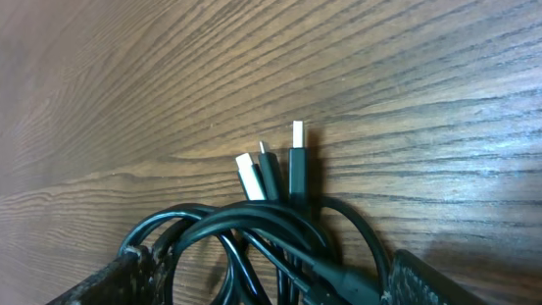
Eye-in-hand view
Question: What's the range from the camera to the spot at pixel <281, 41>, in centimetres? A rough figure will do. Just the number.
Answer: 17

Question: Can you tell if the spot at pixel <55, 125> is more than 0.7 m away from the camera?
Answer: No.

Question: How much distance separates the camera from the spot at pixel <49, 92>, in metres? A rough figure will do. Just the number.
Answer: 0.43

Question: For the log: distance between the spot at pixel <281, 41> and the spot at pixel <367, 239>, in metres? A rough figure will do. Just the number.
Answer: 0.11

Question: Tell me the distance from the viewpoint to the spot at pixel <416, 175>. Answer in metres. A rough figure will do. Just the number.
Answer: 0.12

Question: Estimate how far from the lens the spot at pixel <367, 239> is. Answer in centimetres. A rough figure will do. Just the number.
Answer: 13

